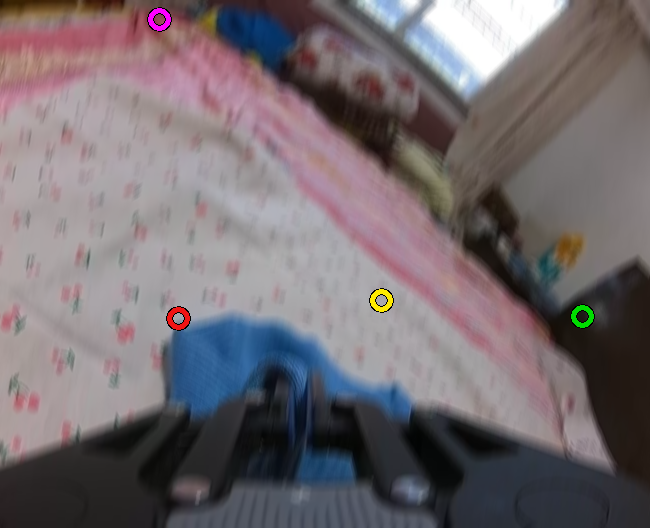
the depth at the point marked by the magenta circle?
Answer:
The point marked by the magenta circle sits about 0.735 m away.
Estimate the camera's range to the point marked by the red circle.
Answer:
The camera is 0.241 m from the point marked by the red circle.
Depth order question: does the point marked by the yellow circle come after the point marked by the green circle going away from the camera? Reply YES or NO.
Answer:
NO
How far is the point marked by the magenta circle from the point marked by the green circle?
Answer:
About 1.945 m, straight-line.
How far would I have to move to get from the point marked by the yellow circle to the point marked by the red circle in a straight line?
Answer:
Just about 0.319 m.
